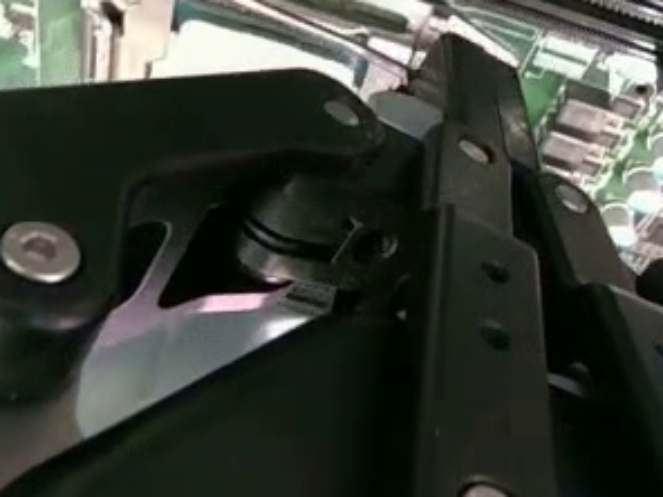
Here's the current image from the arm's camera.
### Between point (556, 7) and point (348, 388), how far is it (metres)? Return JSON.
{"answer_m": 0.116}

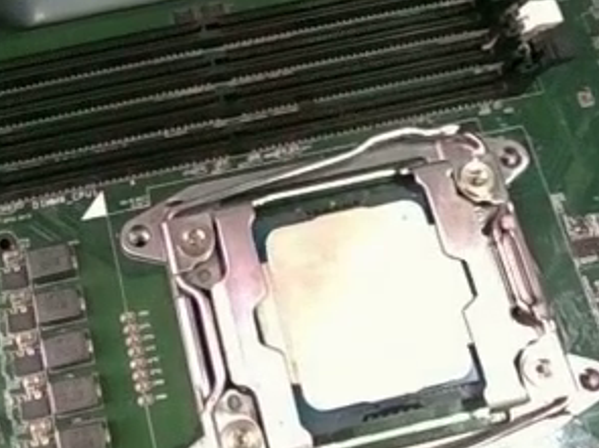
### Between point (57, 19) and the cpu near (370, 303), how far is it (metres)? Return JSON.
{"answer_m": 0.111}

